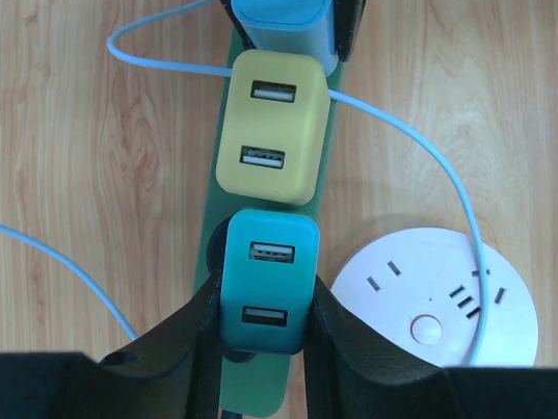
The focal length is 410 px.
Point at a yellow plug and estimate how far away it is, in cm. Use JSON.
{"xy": [276, 111], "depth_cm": 11.1}
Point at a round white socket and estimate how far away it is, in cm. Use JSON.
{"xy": [410, 285], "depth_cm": 19.7}
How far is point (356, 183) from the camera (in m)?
0.231
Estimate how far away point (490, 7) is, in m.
0.218
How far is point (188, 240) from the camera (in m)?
0.250
